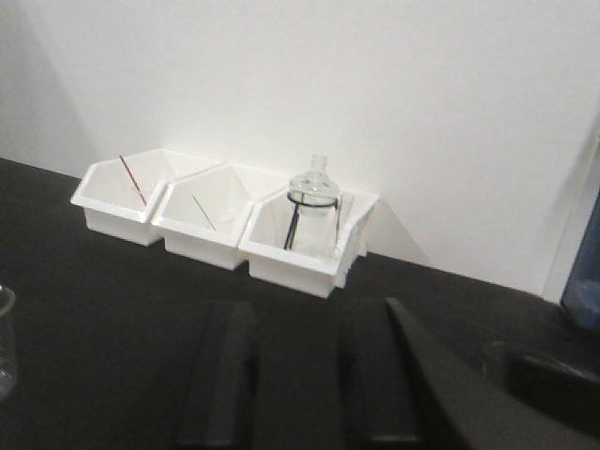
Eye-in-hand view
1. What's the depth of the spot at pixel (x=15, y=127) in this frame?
Roughly 1112 millimeters
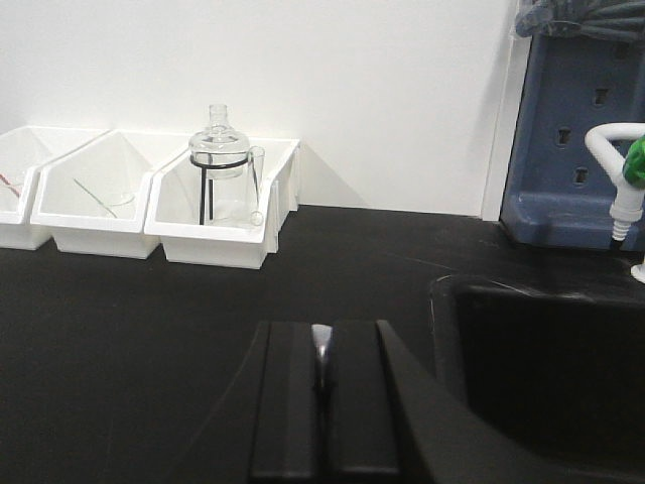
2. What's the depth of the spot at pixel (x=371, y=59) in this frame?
Roughly 705 millimeters
